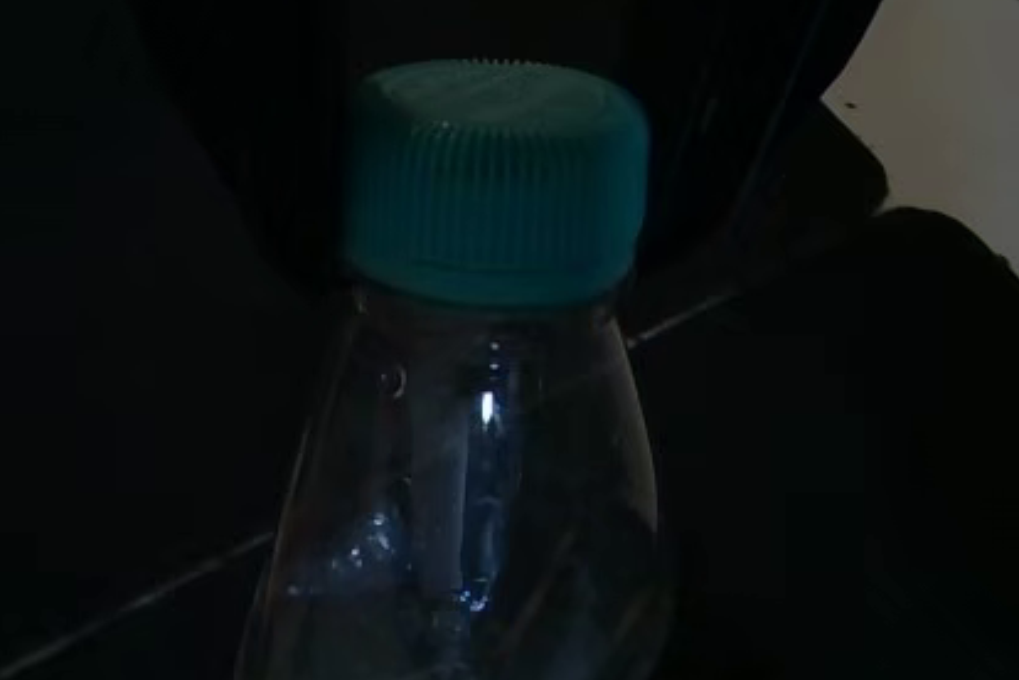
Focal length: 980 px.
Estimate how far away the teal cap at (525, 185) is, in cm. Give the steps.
Real span ≈ 2.5 cm
Edge pixels: (347, 178), (644, 191)
Span in the image = √((644 − 347)² + (191 − 178)²) = 297 px
Distance = focal length × real span / span in the image = 980 × 2.5 / 297 = 8.2 cm
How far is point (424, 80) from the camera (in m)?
0.085
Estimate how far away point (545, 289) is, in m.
0.083
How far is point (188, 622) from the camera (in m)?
0.448
